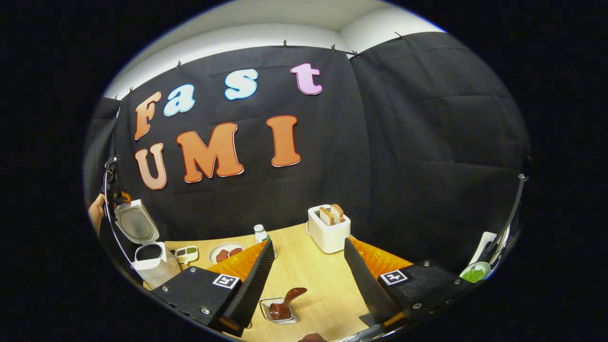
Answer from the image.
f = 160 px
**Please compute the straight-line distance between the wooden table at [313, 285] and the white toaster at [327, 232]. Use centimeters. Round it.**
My estimate is 22cm.

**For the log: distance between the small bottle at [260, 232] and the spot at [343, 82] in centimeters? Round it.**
My estimate is 110cm.

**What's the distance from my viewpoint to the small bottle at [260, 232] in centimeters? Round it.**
It's about 50cm away.

